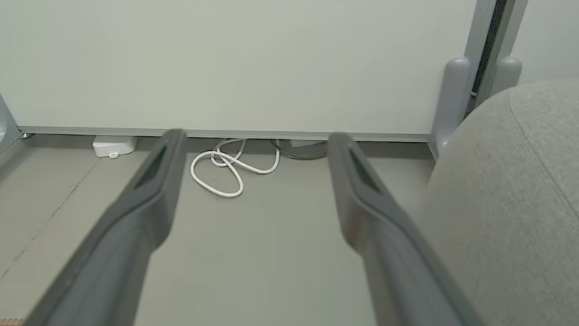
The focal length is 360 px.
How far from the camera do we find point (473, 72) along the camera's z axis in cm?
62.3

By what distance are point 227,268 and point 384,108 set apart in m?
0.398

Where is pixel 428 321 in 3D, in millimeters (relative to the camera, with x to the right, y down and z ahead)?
(22, 25, 62)

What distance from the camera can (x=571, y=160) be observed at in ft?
0.856

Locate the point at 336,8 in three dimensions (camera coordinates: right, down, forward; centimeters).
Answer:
(7.4, -24.8, 56.0)

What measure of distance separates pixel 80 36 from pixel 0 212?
1.297 ft

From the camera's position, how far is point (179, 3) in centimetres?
56.9

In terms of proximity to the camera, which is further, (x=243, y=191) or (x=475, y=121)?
(x=243, y=191)

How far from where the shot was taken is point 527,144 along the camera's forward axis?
0.956ft

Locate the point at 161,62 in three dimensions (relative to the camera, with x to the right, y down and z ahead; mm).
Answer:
(-243, -189, 647)

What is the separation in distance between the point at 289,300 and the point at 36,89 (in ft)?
2.187

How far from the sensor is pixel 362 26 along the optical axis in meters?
0.578

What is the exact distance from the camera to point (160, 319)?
1.733ft

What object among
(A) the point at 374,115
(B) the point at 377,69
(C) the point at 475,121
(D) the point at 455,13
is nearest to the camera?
(C) the point at 475,121

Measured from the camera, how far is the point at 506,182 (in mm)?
289

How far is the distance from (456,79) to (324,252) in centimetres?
37.1

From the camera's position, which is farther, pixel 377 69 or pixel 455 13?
pixel 377 69

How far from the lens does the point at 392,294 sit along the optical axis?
0.219 ft

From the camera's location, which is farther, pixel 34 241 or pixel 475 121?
pixel 34 241

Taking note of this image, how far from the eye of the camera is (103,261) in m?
0.066

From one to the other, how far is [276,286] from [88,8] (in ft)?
1.876

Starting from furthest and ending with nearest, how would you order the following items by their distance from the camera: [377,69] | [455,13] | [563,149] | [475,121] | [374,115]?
1. [374,115]
2. [377,69]
3. [455,13]
4. [475,121]
5. [563,149]

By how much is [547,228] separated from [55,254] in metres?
0.690
